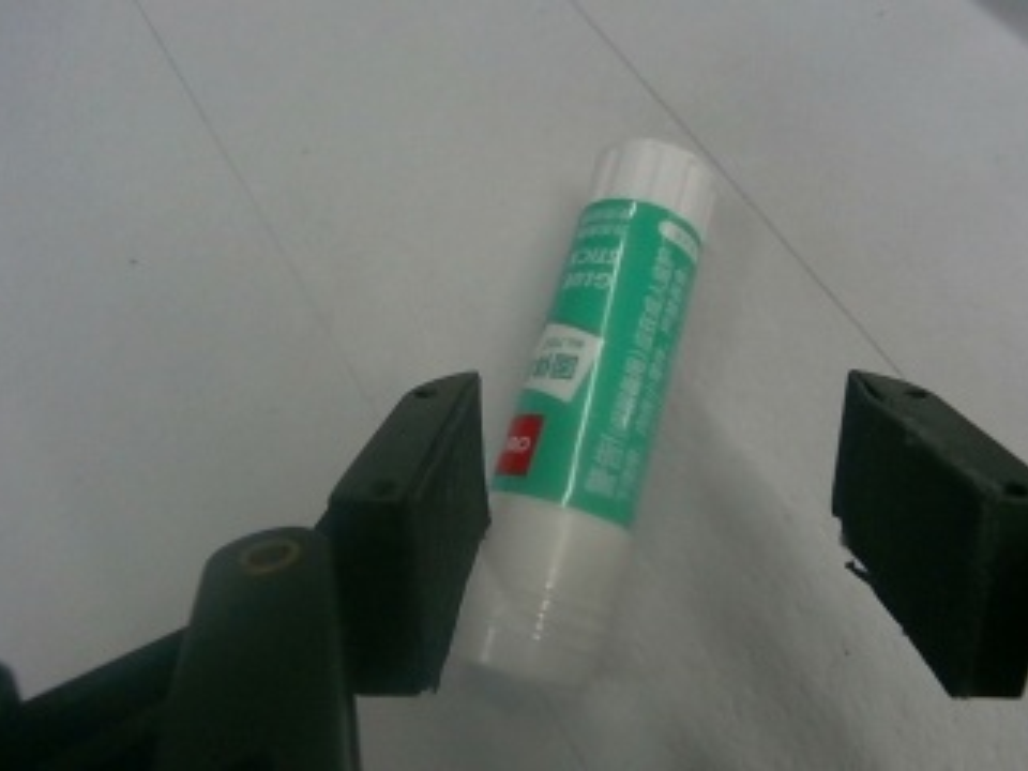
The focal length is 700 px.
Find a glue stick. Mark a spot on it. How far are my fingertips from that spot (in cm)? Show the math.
Where the fingertips would meet: at (654, 425), depth ≈ 11.2 cm
Glue stick: at (570, 473), depth ≈ 11.0 cm
Ahead = object depth − fingertip depth = 11.0 − 11.2 = -0.2 cm
Right of the fingertips ≈ -1.3 cm
Down from the fingertips ≈ 0.7 cm
Distance = √(ahead² + right² + down²) = √((-0.2)² + (-1.3)² + 0.7²) = 1.5 cm
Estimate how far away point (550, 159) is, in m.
0.159
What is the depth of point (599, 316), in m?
0.118
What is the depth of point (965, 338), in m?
0.143
